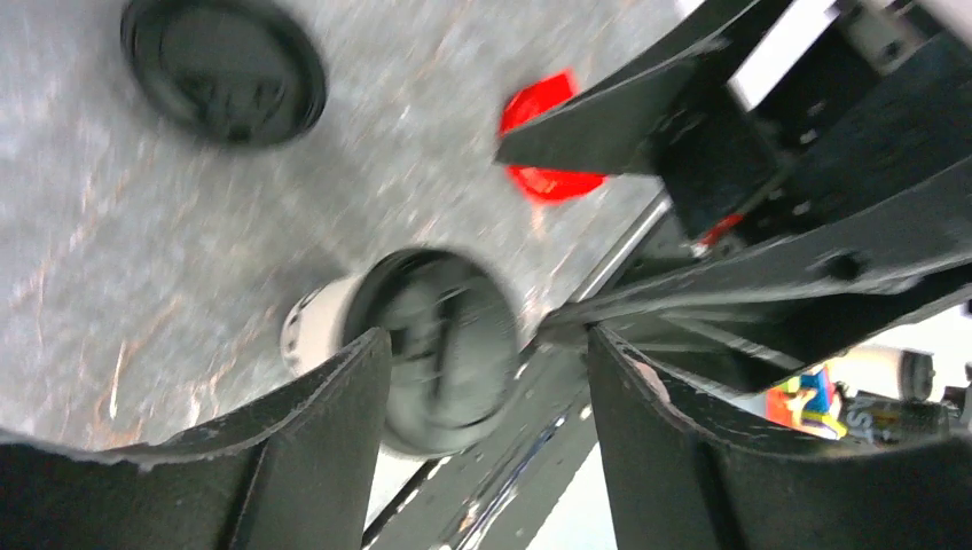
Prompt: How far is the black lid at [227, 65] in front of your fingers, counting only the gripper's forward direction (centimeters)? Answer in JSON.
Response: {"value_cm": 16.7}

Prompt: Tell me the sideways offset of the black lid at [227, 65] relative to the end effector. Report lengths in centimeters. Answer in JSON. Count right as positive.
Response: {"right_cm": -13.5}

